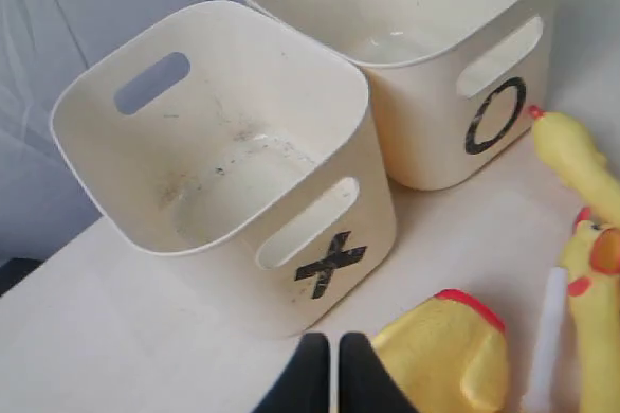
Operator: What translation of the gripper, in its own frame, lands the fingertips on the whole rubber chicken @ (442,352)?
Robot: Go 0.064m to the right, 0.101m down and 0.158m forward.
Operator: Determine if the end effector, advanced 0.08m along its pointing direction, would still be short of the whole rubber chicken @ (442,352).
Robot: yep
